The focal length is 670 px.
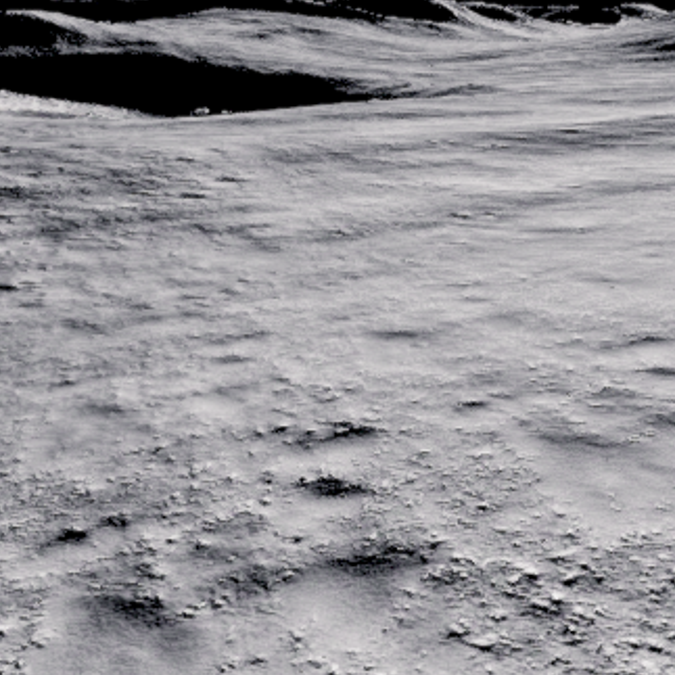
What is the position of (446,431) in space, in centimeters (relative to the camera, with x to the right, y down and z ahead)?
(115, 97, 684)

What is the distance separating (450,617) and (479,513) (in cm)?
118

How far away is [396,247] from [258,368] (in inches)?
291

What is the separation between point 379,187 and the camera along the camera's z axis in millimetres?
24707

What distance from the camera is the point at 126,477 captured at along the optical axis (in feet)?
23.0

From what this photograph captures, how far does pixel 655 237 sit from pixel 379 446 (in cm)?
1011

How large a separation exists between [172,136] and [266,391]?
56042 millimetres

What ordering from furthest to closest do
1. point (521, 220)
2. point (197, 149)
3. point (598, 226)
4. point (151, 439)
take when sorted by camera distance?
point (197, 149) → point (521, 220) → point (598, 226) → point (151, 439)

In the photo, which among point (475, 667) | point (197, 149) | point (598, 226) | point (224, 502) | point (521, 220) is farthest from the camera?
point (197, 149)

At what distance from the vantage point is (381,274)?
13.7 meters

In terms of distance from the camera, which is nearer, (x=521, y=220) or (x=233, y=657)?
(x=233, y=657)

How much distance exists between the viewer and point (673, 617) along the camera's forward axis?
405 centimetres

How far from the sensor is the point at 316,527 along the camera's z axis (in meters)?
5.63

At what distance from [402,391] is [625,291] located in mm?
4797

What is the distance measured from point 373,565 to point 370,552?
0.15 meters

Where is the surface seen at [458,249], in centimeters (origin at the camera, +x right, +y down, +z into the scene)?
(281, -201, 1500)

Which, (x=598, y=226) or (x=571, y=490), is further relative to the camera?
(x=598, y=226)

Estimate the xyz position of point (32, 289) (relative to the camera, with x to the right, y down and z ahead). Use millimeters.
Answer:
(-6556, -1063, 15287)

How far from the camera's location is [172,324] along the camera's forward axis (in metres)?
12.0

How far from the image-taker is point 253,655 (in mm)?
4422

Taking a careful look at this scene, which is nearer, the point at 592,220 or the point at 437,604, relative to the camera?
the point at 437,604

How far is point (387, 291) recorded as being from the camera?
486 inches

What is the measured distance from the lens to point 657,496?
206 inches
